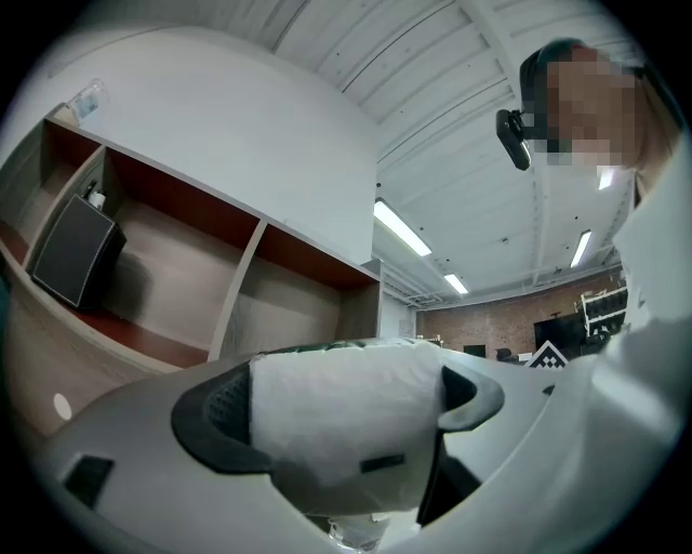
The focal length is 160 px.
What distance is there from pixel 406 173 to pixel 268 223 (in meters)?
1.926

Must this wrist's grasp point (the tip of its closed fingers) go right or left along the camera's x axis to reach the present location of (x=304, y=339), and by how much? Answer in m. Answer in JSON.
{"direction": "left", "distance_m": 0.094}

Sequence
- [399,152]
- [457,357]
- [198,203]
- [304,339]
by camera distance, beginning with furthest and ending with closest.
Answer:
[399,152]
[304,339]
[198,203]
[457,357]

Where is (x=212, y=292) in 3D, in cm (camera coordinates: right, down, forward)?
(-23.6, 3.1, 24.6)

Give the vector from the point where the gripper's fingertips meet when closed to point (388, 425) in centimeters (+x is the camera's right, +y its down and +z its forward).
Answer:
(1.3, 1.8, -5.0)

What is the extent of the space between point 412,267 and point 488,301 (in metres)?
2.489

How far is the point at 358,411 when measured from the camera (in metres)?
0.062

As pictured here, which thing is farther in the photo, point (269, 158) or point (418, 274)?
point (418, 274)

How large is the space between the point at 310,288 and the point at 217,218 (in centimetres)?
23.7

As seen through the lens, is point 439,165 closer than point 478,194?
Yes

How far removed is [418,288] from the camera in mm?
3994

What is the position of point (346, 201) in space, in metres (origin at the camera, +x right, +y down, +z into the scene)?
(0.008, -0.255, 0.537)

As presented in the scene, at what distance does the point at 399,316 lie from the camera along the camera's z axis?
4707 millimetres

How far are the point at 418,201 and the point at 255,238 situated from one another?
2209 millimetres

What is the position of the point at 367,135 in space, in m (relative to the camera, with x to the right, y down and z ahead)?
(0.149, -0.911, 0.870)

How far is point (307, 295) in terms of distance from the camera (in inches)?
14.45

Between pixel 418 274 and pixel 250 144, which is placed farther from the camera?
pixel 418 274

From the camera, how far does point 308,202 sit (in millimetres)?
427

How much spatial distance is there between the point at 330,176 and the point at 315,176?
0.237 feet

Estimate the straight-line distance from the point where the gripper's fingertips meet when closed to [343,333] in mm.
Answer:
273

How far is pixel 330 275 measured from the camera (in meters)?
0.344

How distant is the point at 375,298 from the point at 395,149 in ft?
5.725

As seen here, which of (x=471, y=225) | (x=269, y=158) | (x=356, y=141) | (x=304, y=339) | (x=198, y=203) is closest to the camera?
(x=198, y=203)

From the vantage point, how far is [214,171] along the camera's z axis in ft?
0.894

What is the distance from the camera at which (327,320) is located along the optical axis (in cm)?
38.3

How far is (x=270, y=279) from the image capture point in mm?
320

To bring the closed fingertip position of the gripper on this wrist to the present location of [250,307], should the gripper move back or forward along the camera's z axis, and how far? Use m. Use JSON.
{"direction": "forward", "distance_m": 0.171}
